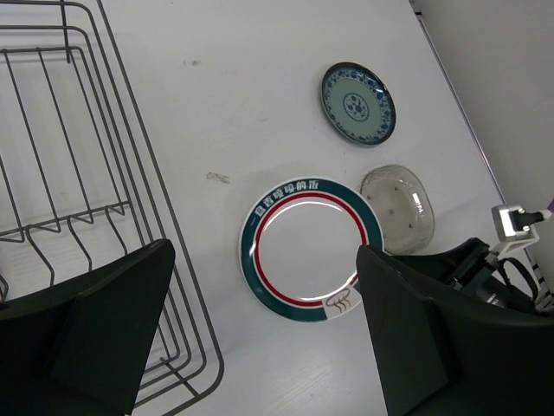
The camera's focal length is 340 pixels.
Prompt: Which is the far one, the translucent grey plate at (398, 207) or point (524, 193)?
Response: Point (524, 193).

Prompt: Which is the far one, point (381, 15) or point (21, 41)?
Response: Point (381, 15).

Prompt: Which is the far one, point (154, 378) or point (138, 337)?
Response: Point (154, 378).

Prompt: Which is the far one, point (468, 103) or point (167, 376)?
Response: Point (468, 103).

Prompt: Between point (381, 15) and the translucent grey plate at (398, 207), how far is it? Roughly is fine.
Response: Approx. 40 centimetres.

